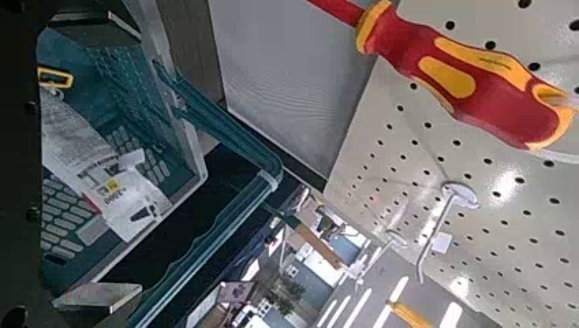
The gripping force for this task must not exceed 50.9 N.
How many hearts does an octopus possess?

An octopus possesses three hearts.

Given 0.1m, is the spot at pixel x=105, y=73 nearer the camera than that?

No.

How far would I have to move to get from the lattice crate at pixel x=178, y=116 to the spot at pixel x=236, y=201 in a straight line (m)? Roughly is fine. Number only.

0.11

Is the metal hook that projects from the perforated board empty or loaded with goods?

The metal hook is empty.

Estimate the distance between the camera and the lattice crate at pixel x=178, y=116. Give it in m. Roughly is fine. Number only.

0.26

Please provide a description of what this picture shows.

The picture shows a red and yellow screwdriver handle in front of a white pegboard with metal hooks, beside a dark teal basket containing a printed white item, with a bright indoor space in the background.

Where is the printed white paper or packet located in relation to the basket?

Inside the basket

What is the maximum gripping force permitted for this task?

50.9 N

